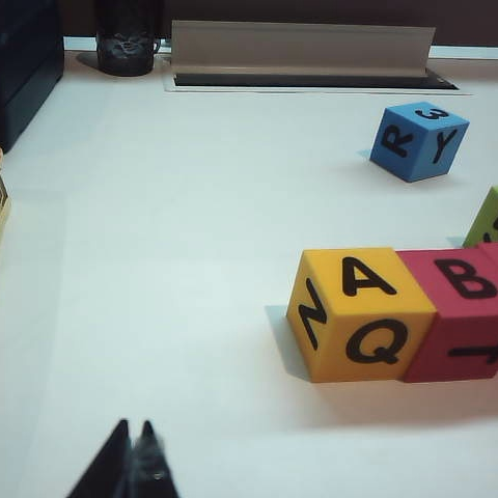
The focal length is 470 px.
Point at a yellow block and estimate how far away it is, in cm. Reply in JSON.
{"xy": [361, 313], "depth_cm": 21.9}
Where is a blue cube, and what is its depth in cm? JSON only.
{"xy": [418, 135], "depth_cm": 40.0}
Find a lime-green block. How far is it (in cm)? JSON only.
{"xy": [488, 225], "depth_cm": 32.4}
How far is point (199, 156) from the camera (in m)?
0.446
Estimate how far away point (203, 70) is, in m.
0.647
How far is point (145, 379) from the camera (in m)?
0.246
